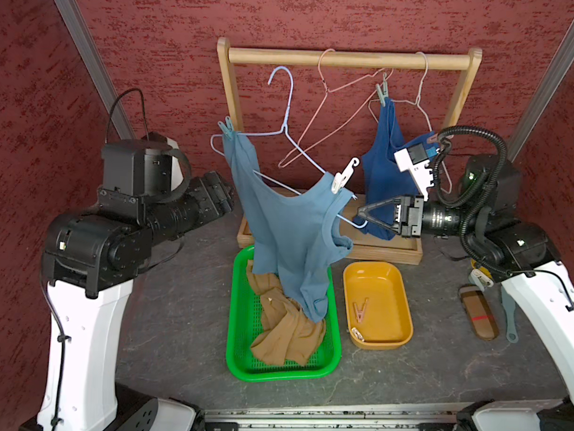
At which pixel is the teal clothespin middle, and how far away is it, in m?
(383, 96), 0.866 m
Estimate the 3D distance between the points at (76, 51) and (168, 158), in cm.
70.7
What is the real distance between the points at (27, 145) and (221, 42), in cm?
44.3
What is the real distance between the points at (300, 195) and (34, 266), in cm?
57.1
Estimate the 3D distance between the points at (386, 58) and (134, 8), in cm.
59.6
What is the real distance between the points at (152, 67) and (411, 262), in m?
0.903
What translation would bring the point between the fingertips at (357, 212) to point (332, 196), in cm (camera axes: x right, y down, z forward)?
-4.1, -3.0, 2.3
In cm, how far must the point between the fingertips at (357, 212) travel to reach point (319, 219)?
8.7
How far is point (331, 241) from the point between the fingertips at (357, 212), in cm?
12.2
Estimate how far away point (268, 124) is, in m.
1.032
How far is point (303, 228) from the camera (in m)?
0.704
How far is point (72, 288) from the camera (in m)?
0.335
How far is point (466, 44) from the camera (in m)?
0.854
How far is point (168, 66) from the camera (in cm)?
90.2
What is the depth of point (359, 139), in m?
1.069
